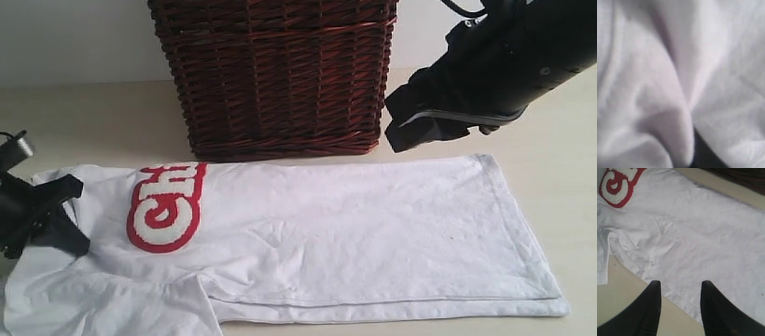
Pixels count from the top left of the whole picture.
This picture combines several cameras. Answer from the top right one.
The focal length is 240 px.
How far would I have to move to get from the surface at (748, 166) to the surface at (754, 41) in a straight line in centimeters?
Close to 7.6 cm.
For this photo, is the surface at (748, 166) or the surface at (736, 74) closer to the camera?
The surface at (736, 74).
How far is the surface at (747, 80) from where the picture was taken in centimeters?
Somewhere near 13.5 cm.
